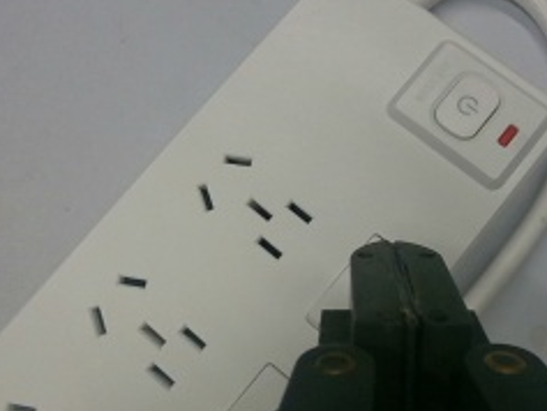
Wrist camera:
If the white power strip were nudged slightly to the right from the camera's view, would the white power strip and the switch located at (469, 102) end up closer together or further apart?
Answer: closer together
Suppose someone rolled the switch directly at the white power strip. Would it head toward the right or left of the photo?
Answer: left
